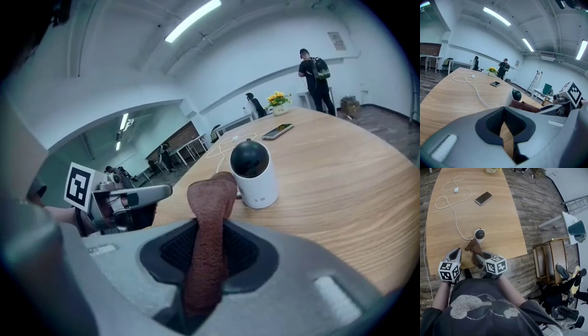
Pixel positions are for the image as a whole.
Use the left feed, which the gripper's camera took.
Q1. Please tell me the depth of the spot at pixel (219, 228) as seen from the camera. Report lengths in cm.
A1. Approx. 9 cm.

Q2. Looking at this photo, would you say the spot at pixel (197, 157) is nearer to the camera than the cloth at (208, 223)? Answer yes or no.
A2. No.

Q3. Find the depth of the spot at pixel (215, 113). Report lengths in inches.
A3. Approx. 119 in.

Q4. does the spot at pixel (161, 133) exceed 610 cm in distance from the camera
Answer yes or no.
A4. No.

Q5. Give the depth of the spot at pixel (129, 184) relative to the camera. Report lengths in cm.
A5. Approx. 274 cm.

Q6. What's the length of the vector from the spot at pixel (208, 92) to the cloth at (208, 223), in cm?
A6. Approx. 347 cm.

